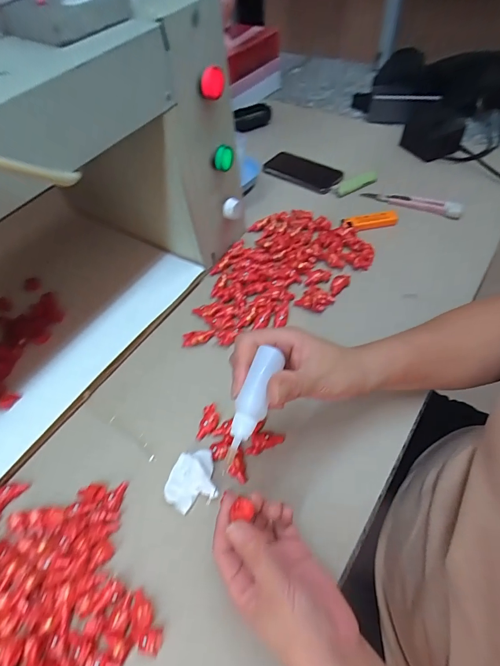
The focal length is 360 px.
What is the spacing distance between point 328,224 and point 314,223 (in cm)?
2.1

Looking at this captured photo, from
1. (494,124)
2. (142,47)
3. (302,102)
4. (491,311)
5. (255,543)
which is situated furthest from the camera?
(302,102)

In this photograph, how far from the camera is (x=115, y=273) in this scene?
1.679 feet

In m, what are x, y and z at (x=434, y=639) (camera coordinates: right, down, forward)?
(0.149, 0.248, 0.289)

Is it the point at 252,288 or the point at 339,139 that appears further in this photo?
the point at 339,139

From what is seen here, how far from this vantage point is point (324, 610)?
0.257 meters

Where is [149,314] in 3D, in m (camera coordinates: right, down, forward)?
(-0.131, -0.024, 0.463)

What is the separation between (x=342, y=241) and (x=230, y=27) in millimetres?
809

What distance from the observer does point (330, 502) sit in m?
0.341

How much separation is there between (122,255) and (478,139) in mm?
713

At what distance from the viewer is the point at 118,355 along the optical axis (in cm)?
42.0

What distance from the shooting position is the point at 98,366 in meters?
0.418

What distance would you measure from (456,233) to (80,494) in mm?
665

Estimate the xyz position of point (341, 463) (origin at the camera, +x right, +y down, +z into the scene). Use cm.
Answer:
(9.1, 13.1, 35.5)

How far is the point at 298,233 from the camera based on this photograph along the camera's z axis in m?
0.526

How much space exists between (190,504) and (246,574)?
90 mm

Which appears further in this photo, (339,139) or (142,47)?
(339,139)

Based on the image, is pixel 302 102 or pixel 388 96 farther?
pixel 302 102

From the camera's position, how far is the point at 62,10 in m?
0.281

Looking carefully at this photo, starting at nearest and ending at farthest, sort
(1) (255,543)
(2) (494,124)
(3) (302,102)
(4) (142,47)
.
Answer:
1. (1) (255,543)
2. (4) (142,47)
3. (2) (494,124)
4. (3) (302,102)

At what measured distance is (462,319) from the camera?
35.7 cm

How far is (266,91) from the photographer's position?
0.849m

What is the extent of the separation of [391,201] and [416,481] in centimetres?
42.1
